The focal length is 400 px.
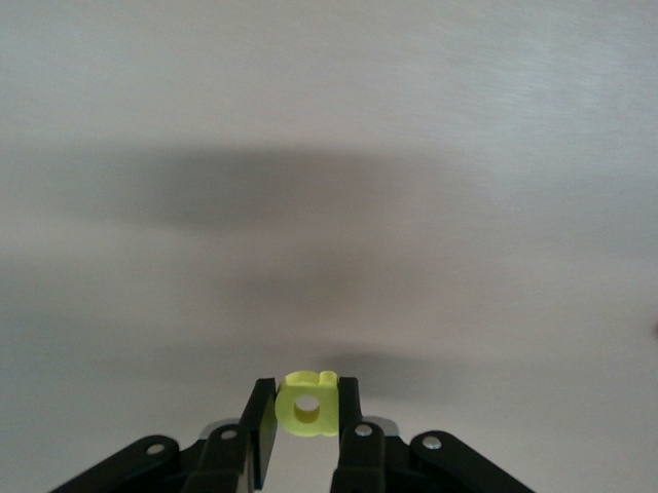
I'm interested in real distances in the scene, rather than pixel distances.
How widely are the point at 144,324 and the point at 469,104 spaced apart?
16.6 centimetres

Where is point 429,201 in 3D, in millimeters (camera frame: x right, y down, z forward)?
(38, -19, 154)

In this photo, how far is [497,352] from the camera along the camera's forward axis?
0.559 feet

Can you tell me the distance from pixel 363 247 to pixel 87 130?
0.395 feet

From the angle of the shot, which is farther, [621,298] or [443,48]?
[621,298]

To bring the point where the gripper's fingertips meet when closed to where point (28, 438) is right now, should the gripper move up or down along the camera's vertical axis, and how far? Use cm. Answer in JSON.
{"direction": "down", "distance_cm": 3.8}

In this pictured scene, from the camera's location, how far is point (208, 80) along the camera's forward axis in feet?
0.488

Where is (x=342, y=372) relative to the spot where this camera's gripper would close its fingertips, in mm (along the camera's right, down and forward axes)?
(15, -7, 16)

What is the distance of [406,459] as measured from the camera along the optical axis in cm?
11.1

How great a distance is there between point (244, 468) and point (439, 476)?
49 millimetres

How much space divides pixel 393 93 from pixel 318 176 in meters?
0.041

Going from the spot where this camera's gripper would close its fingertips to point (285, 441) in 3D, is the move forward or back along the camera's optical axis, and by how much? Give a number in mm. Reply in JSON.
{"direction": "forward", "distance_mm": 31}

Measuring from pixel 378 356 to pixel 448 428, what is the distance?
0.049 m

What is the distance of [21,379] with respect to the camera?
0.200 m

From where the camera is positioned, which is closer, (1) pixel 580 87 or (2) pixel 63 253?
(1) pixel 580 87

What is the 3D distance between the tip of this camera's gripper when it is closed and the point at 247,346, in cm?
3.8

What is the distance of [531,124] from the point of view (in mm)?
142

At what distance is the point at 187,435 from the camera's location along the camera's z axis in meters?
0.201

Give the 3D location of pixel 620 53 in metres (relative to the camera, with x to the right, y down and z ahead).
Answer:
(0.097, -0.066, 0.133)

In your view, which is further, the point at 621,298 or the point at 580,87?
the point at 621,298

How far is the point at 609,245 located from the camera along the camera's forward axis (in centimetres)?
15.2

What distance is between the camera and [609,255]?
153 millimetres

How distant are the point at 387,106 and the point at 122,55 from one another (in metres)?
0.101

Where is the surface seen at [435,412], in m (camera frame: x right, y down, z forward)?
(0.047, 0.074, 0.182)

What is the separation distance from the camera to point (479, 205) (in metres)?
0.153
